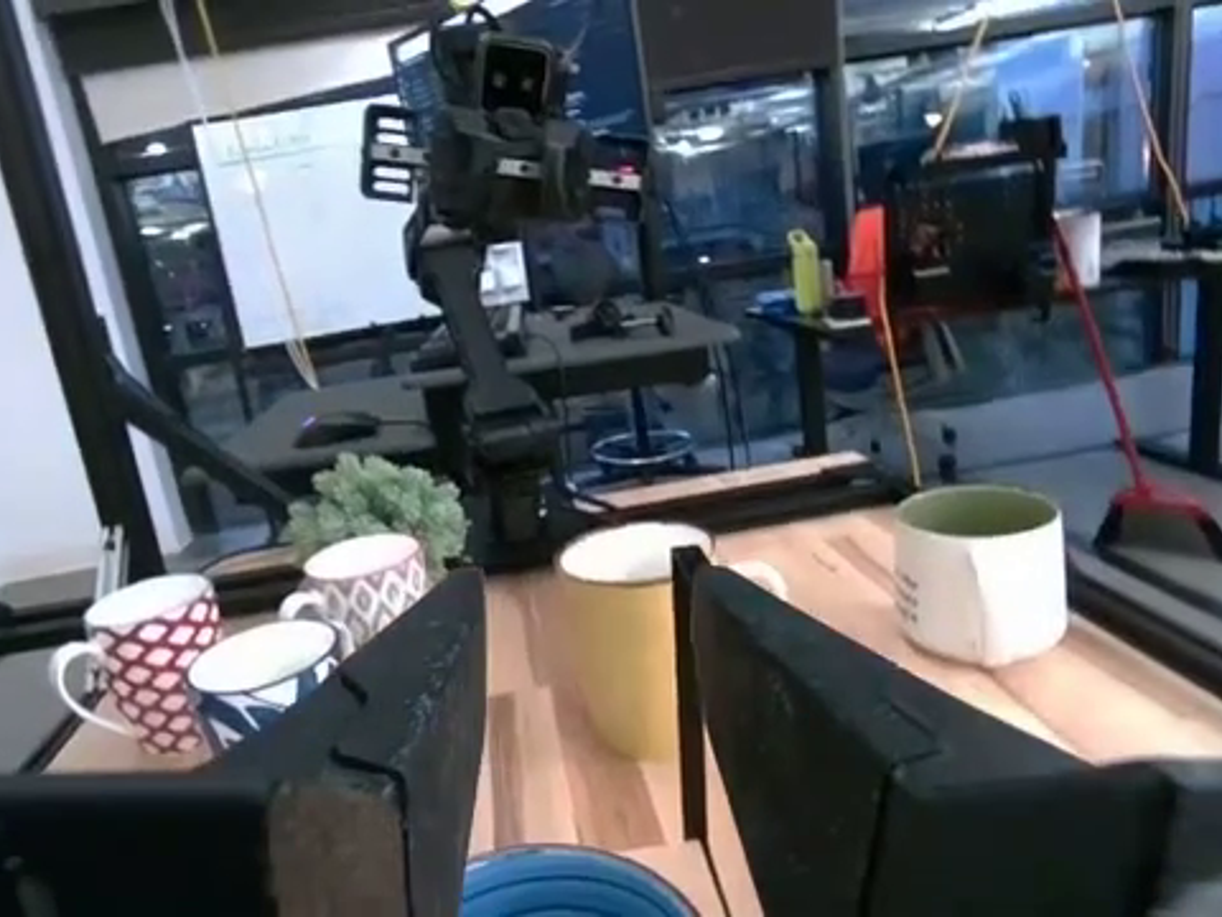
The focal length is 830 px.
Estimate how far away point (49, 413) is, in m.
3.154
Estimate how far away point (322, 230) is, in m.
3.145
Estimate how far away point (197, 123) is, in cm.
315.1
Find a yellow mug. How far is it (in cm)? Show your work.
Position in the image: (614, 564)
Opposite edges: (602, 736), (641, 523)
Apparent span = sqrt((641 - 602)^2 + (736 - 523)^2) = 217 px
Physical span ≈ 13.2 cm
Depth = focal length * physical span / apparent span = 830 * 13.2 / 217 = 50.5 cm
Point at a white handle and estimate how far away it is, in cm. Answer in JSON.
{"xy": [309, 602], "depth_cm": 55.8}
